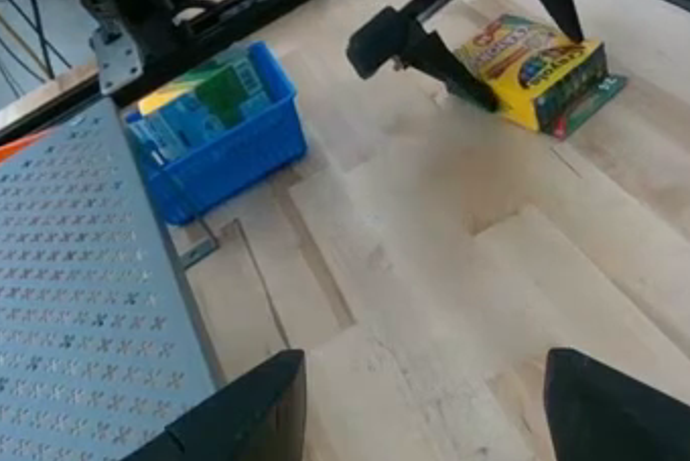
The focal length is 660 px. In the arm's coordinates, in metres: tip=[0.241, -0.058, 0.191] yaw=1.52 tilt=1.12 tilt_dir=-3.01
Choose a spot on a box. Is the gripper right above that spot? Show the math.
Box: pixel (540, 70)
Going straight down, the gripper lands: below the image
Offset right in the image ≈ 0.045 m
Offset up in the image ≈ 0.330 m
Image right, in the arm's axes = (cos(yaw), sin(yaw)) = (cos(1.52), sin(1.52)) = (0.051, 0.999)
Image up, in the arm's axes = (-sin(yaw), cos(yaw)) = (-0.999, 0.051)
Move = offset right × image right + offset up × image up = 0.045 × (0.051, 0.999) + 0.330 × (-0.999, 0.051) = (-0.327, 0.062) m
Goal = tip + move = (0.241, -0.058) + (-0.327, 0.062) = (-0.086, 0.004) m
Distance to move = √((-0.327)² + 0.062²) = 0.333 m
Lined up (within 0.02 m)? 0.333 ≥ 0.02, so no
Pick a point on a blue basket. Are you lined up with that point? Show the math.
Blue basket: pixel (222, 167)
Going straight down, the gripper lands: below the image
Offset right in the image ≈ -0.195 m
Offset up in the image ≈ 0.326 m
Image right, in the arm's axes = (cos(yaw), sin(yaw)) = (cos(1.52), sin(1.52)) = (0.051, 0.999)
Image up, in the arm's axes = (-sin(yaw), cos(yaw)) = (-0.999, 0.051)
Move = offset right × image right + offset up × image up = -0.195 × (0.051, 0.999) + 0.326 × (-0.999, 0.051) = (-0.336, -0.178) m
Goal = tip + move = (0.241, -0.058) + (-0.336, -0.178) = (-0.095, -0.236) m
Distance to move = √((-0.336)² + (-0.178)²) = 0.380 m
Lined up (within 0.02 m)? 0.380 ≥ 0.02, so no
